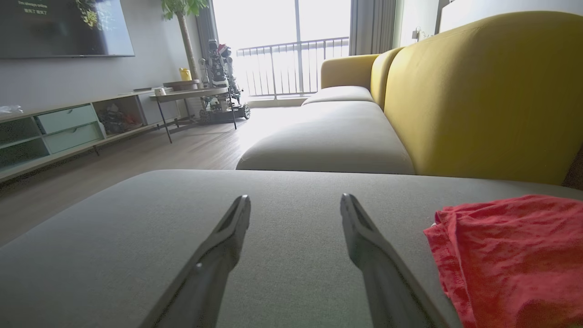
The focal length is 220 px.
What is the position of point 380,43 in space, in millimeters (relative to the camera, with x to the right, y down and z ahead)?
(1254, -1976, 3141)

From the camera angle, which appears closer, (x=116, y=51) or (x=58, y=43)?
(x=58, y=43)

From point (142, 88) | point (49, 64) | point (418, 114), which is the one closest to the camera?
point (418, 114)

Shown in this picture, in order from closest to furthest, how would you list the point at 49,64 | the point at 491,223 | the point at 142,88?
the point at 491,223, the point at 49,64, the point at 142,88

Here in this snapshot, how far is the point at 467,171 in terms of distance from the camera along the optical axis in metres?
0.542

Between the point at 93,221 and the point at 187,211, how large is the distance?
178 mm

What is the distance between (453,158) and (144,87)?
3.309m

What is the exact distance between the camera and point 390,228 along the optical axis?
301 mm

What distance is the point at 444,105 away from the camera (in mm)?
526

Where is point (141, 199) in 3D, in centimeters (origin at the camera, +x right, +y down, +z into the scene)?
(-30.4, 3.4, 45.3)

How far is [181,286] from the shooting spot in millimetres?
65

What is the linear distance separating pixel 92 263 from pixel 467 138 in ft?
2.458

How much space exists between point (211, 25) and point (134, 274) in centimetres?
428.3

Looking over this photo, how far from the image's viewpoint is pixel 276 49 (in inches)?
145.96

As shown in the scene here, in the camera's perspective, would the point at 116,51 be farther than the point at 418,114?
Yes

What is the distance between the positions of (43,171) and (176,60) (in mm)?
2179

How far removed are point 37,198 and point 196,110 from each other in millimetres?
2159

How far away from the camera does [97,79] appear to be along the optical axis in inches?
86.85

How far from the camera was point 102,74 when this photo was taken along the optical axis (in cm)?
225.4

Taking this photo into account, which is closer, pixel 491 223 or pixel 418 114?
pixel 491 223

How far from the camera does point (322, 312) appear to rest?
21.4cm

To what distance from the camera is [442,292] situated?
0.218 m

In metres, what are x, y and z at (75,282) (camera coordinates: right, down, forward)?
(-0.276, 0.127, 0.276)
